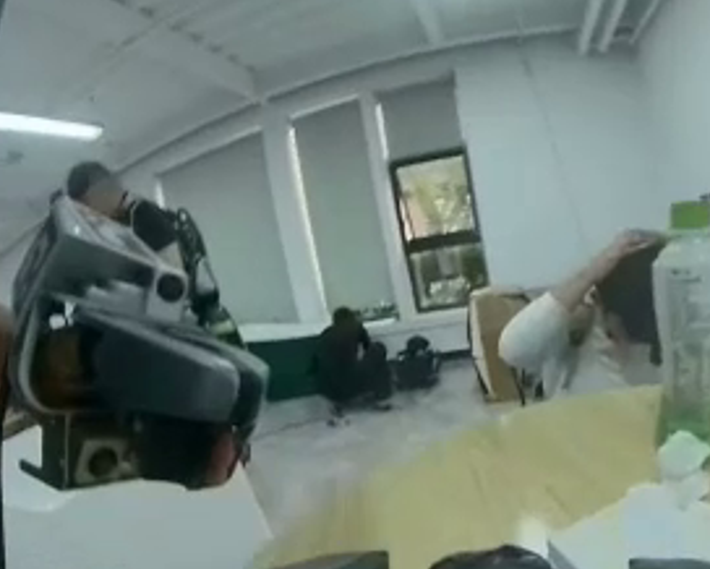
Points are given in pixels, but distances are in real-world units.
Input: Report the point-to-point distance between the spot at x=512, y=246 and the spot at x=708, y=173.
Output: They're about 1.59 m apart.
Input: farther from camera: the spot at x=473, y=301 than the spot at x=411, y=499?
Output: Yes
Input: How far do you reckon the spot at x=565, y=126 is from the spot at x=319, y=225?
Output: Estimated: 2.28 m.
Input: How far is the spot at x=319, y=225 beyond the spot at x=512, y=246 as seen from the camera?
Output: 0.81 m farther.
